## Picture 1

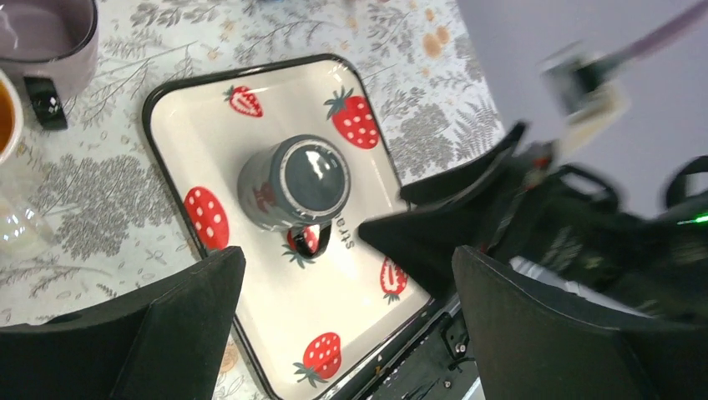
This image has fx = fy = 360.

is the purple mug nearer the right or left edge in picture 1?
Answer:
Left.
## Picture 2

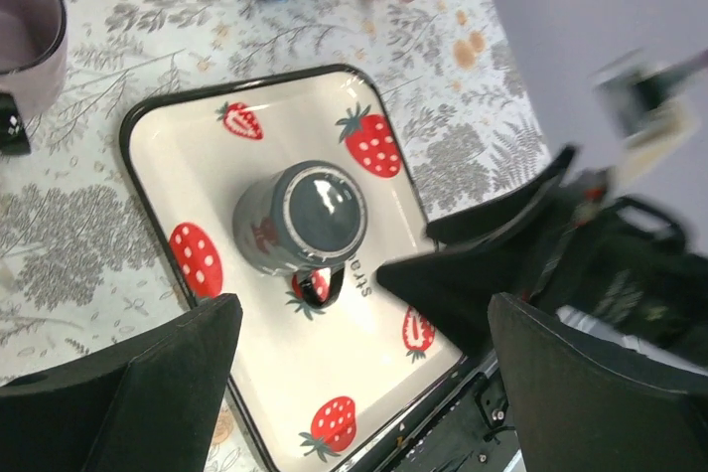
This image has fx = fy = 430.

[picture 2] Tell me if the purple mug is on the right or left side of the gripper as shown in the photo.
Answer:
Left.
